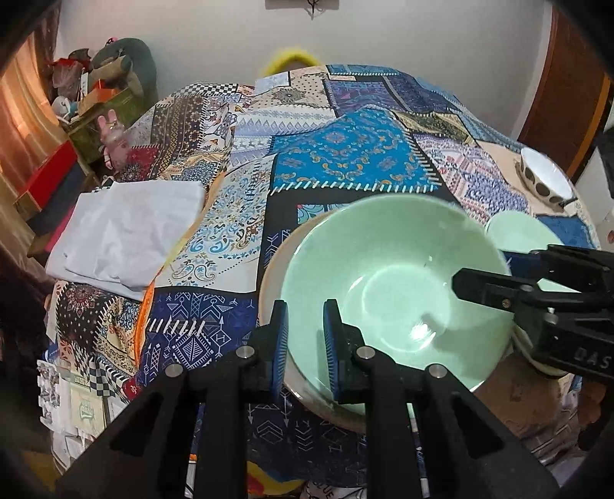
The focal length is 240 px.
**How long would a straight line from the spot at (313, 144) to the patchwork cloth at (345, 161) be (centimeters)? Just the number.**
6.5

**Give the pixel coordinates of a mint green bowl.**
(395, 292)

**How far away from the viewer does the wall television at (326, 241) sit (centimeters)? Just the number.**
Not visible

